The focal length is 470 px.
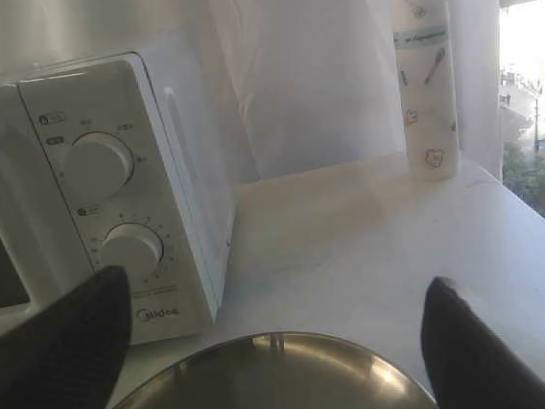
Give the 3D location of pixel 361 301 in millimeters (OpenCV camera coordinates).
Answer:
(81, 88, 434)

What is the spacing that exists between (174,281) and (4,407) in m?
0.340

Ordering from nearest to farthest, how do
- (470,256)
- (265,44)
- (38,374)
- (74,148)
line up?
(38,374), (74,148), (470,256), (265,44)

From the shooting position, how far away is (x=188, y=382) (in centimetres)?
37.2

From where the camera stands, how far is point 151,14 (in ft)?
2.283

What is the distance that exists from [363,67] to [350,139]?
12.2 cm

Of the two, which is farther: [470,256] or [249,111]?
[249,111]

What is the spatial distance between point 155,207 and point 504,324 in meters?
0.285

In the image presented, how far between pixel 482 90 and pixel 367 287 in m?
0.470

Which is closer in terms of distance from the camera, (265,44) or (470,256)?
(470,256)

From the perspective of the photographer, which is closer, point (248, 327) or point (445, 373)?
point (445, 373)

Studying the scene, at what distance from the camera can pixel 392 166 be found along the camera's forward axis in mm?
697

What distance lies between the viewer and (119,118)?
0.332 meters

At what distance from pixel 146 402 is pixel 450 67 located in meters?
0.502

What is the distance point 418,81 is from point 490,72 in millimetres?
225

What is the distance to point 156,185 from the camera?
358mm

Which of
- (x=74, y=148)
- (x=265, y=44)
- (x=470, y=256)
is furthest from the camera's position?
(x=265, y=44)

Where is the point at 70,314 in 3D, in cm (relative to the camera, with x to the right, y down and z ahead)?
(-3.8, 2.0, 9.1)

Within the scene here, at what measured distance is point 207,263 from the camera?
0.434 m

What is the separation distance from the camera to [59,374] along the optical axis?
0.076 metres

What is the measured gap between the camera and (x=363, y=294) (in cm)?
44.3

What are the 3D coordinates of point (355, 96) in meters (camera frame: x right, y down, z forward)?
(0.137, -0.178, 0.772)

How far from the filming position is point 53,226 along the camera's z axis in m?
0.367
